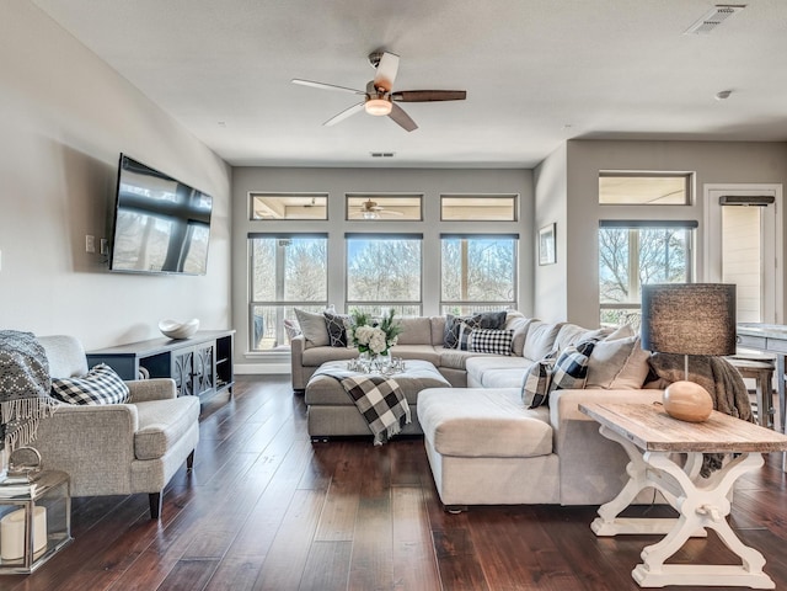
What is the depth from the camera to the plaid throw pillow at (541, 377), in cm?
261.3
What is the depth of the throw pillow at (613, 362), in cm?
246.3
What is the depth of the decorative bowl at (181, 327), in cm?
397.9
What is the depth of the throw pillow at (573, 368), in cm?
252.9
